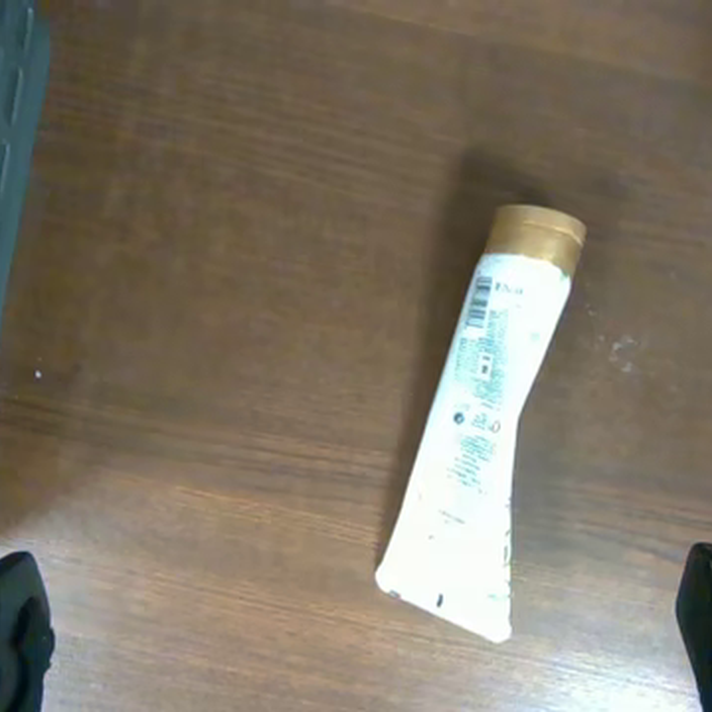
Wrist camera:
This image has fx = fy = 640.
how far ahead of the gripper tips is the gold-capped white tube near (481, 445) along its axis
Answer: That'd be 19 cm.
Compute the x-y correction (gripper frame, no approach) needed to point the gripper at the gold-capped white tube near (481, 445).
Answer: Go 6 cm right and 10 cm down.
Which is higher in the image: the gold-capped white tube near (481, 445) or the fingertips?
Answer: In the image, the gold-capped white tube near (481, 445) appears higher than the fingertips.
